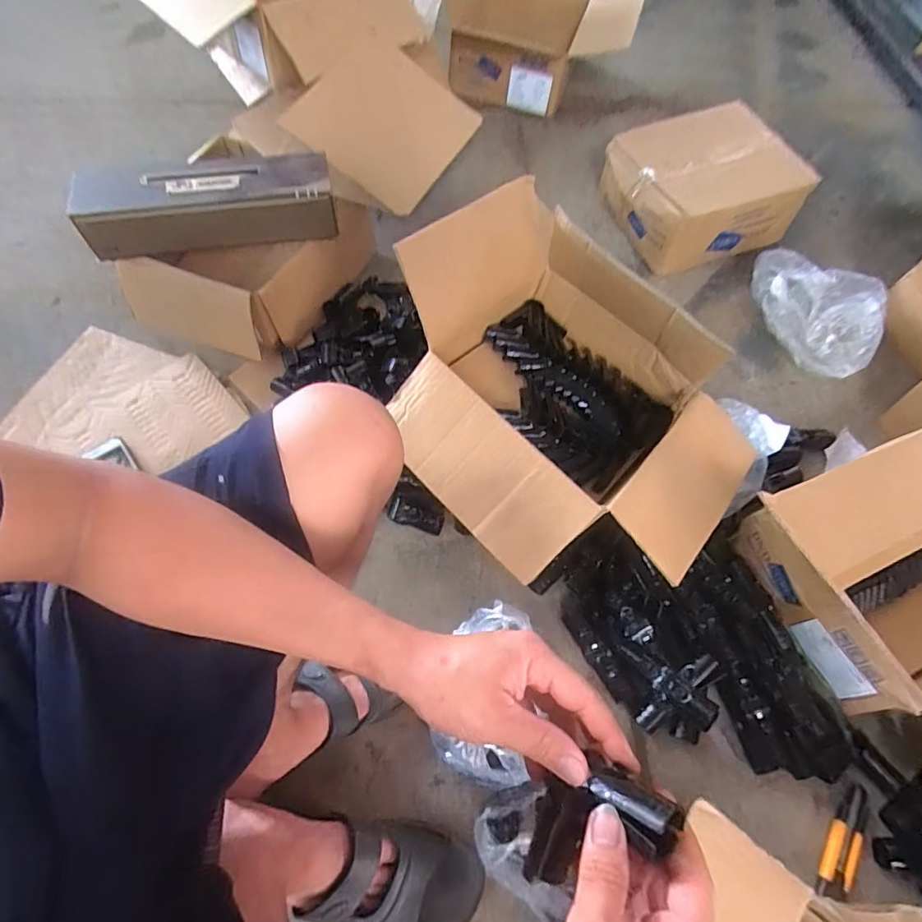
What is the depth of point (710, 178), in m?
1.025
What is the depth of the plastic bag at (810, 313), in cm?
96.4
